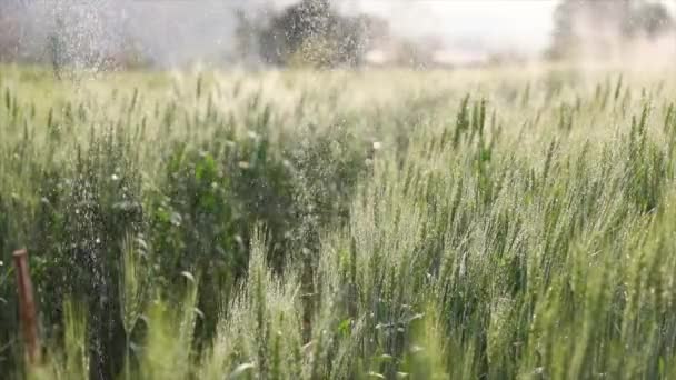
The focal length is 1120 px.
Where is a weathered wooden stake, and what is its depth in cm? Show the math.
Pixel: (27, 307)
Edges: (20, 250), (35, 363)
Apparent size = √((35 − 20)² + (363 − 250)²) = 114 px
Real size ≈ 32.0 cm
Distance = focal length × real size / apparent size = 1120 × 32.0 / 114 = 314.4 cm
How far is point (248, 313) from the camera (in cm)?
408.6
